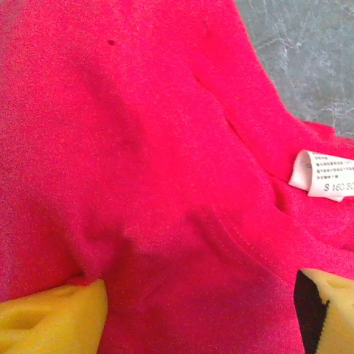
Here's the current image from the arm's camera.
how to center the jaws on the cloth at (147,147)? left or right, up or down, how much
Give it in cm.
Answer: 1.8 to the left, 3.8 up
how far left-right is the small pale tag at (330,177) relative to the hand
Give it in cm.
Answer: 5.7 to the right
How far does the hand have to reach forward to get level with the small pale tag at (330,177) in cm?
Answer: 4.6
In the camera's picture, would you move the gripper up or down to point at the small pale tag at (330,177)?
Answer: up
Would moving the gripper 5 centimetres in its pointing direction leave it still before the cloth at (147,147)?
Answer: no
